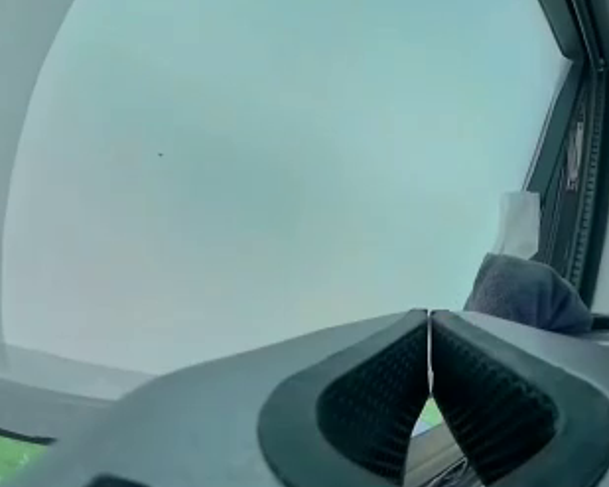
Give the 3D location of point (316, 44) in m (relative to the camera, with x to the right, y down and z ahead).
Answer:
(-0.001, -0.179, 0.241)

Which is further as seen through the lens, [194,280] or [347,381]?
[194,280]

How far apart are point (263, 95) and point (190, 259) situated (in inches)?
6.19

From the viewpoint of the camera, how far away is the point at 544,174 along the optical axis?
16.78 inches

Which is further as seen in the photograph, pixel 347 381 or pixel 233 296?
pixel 233 296

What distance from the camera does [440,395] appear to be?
0.329 ft

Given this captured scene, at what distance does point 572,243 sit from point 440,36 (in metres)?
0.443

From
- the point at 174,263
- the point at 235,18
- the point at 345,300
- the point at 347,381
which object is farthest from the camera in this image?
the point at 345,300

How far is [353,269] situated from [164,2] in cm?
32.4

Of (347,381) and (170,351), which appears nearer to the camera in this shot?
(347,381)

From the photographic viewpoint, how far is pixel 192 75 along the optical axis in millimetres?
222

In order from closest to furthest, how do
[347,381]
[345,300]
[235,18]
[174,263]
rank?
[347,381], [235,18], [174,263], [345,300]

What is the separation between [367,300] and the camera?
0.398 meters

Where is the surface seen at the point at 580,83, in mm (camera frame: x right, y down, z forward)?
(528, -301, 354)

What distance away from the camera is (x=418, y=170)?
347mm

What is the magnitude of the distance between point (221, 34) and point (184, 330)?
26.6cm

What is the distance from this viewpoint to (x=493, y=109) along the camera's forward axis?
35.5cm

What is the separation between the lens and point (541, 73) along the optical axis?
365 mm

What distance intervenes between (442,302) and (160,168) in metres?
0.449

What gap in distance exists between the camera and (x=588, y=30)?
0.263m

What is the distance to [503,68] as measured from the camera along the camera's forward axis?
327 millimetres

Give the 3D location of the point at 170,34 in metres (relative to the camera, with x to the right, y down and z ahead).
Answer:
(-0.116, -0.148, 0.202)

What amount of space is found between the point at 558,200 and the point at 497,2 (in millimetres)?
385
